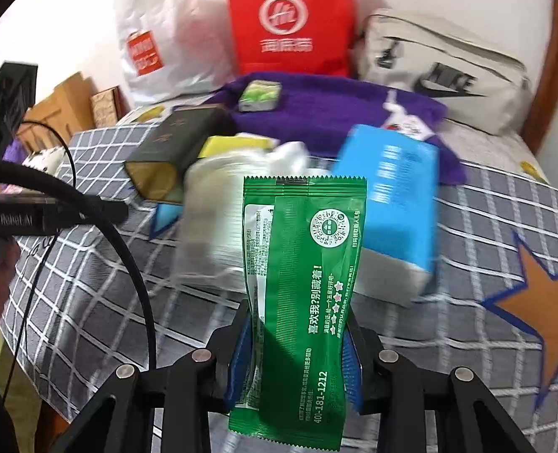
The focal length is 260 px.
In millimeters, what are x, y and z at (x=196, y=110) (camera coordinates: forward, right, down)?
(288, -104, -145)

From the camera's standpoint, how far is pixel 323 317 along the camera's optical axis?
95mm

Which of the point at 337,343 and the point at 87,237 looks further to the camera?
the point at 87,237

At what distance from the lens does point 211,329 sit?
7.06 inches

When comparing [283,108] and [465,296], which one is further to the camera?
[283,108]

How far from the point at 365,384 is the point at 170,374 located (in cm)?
5.9

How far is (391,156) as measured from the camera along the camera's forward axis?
0.649 ft

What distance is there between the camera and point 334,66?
40.3cm

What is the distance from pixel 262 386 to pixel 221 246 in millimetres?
111

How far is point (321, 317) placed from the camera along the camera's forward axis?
0.10m

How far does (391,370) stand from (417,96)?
43.6 centimetres

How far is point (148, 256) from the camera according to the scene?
22.6 cm

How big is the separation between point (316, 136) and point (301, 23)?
0.894 ft

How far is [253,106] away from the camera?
37.4 centimetres

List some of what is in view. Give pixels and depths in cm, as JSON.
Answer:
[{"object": "green foil packet", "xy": [303, 292], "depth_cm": 9.9}, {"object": "checked bedspread", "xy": [479, 333], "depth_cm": 14.1}]

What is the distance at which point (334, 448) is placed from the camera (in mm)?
82

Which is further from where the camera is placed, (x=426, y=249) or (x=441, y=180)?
(x=441, y=180)

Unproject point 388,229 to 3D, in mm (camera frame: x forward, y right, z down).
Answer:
(152, 69, 1)
